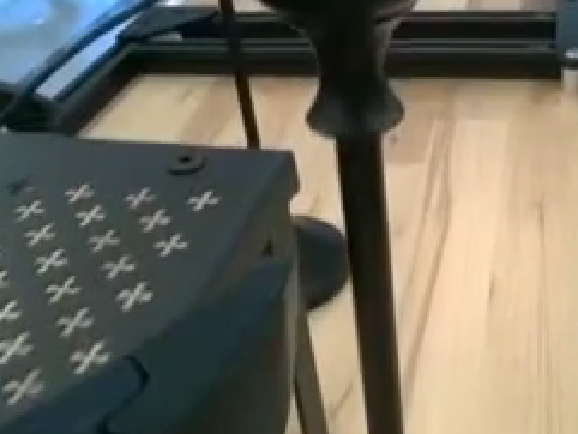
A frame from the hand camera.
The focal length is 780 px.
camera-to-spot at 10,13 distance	3620 mm
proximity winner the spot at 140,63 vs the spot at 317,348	The spot at 317,348
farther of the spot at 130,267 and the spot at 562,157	The spot at 562,157
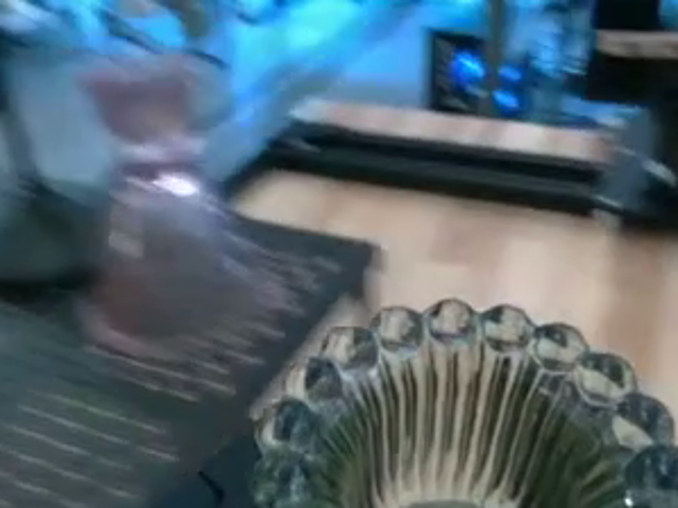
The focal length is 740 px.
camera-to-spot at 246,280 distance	288 mm
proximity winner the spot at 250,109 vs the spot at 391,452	The spot at 391,452
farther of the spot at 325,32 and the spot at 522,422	The spot at 325,32
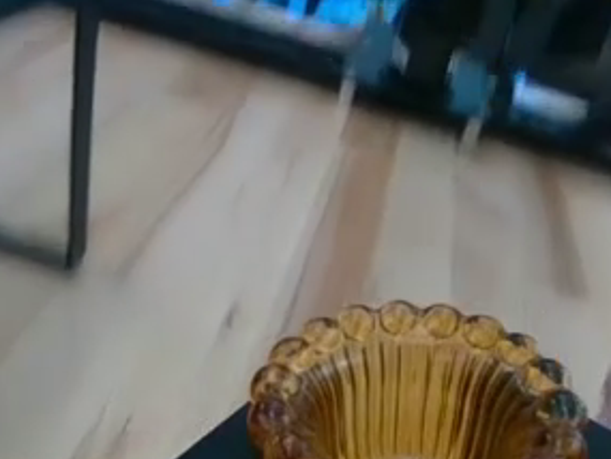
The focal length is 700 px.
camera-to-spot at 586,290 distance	429 mm
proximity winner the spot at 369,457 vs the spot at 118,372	The spot at 369,457
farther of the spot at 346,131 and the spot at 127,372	The spot at 346,131
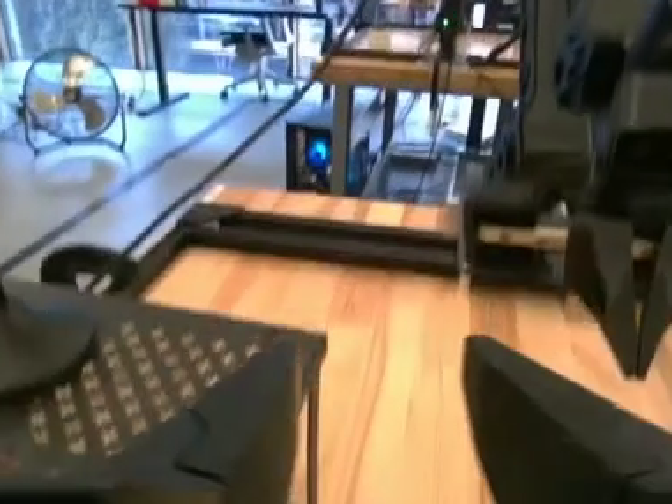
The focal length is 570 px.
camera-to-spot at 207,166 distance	3629 mm
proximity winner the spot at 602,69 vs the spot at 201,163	The spot at 602,69
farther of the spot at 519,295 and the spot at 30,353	The spot at 519,295
